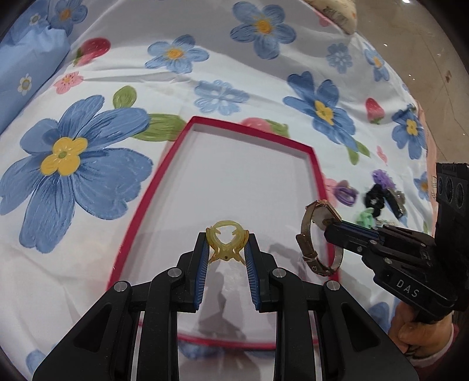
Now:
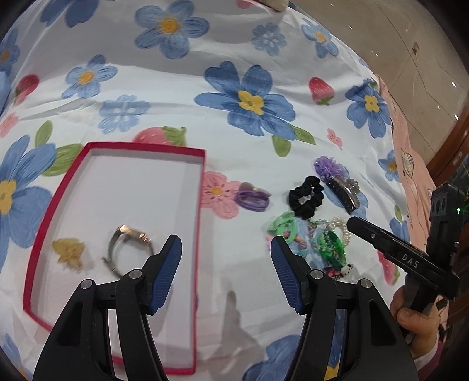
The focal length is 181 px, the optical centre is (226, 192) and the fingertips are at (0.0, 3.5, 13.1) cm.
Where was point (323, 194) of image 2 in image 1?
[384, 199]
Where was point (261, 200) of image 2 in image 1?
[350, 197]
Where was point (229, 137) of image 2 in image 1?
[317, 140]
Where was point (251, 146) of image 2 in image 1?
[333, 152]
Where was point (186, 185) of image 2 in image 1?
[299, 175]
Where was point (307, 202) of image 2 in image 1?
[376, 204]
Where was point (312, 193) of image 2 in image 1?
[377, 198]
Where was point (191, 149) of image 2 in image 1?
[301, 145]
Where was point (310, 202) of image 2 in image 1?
[377, 204]
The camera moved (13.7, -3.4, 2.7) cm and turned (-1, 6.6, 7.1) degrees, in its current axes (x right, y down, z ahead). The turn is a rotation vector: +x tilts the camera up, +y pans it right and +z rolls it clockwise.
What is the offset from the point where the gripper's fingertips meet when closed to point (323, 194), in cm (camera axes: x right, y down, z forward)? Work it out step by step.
In image 1: (384, 199)
Lens distortion: too large to triangulate
Estimated depth: about 29.7 cm
Right of the camera: about 17.8 cm
Down from the camera: about 0.3 cm
From the fingertips = (right, down, depth) - fingertips = (17.8, 0.3, 29.7) - (0.0, 3.5, 13.1) = (17.8, -3.2, 16.6) cm
If I closed now, would that point be between the fingertips? no
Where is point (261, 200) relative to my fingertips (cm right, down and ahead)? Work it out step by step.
In image 1: (350, 197)
Lens distortion: too large to triangulate
Estimated depth: about 26.2 cm
Right of the camera = (x - centre x) * depth / focal length = (261 - 226) * 26.2 / 181 = 5.1 cm
Down from the camera = (y - centre y) * depth / focal length = (200 - 192) * 26.2 / 181 = 1.2 cm
From the fingertips = (right, down, depth) - fingertips = (5.1, 1.2, 26.2) - (0.0, 3.5, 13.1) = (5.1, -2.3, 13.1) cm
If I closed now, would that point be between the fingertips? no
